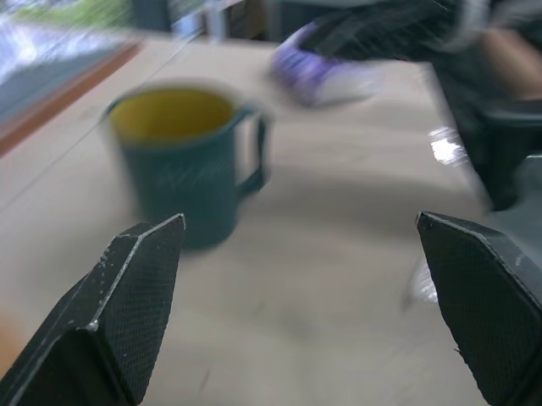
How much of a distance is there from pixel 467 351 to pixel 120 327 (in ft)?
0.24

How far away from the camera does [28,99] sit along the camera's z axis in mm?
406

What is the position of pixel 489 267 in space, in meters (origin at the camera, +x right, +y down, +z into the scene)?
(0.045, 0.013, 0.068)

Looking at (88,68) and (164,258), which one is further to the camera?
(88,68)

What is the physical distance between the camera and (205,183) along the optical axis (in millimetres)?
206

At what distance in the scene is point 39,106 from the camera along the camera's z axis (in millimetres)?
396

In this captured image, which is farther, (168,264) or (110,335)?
(168,264)

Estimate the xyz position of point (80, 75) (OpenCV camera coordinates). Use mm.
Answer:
(-260, -177, 453)

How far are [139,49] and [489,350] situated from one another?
62.4cm

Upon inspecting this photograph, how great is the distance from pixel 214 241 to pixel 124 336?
0.580 feet

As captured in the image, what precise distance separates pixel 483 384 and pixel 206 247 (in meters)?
0.19

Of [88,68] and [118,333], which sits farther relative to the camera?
[88,68]

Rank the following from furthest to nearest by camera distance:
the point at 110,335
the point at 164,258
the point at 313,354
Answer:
the point at 313,354 > the point at 164,258 > the point at 110,335

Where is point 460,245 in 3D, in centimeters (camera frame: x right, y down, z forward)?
(4.5, 1.0, 7.8)

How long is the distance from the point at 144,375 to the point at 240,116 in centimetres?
16.5

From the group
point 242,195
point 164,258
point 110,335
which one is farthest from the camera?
point 242,195

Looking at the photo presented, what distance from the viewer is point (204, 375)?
17.2 cm

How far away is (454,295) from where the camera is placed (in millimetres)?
79

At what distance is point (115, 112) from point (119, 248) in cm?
16.2

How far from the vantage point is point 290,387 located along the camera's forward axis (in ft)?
0.56

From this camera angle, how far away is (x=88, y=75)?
1.485 feet

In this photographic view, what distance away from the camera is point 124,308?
63 mm

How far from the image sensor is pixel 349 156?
0.33 meters
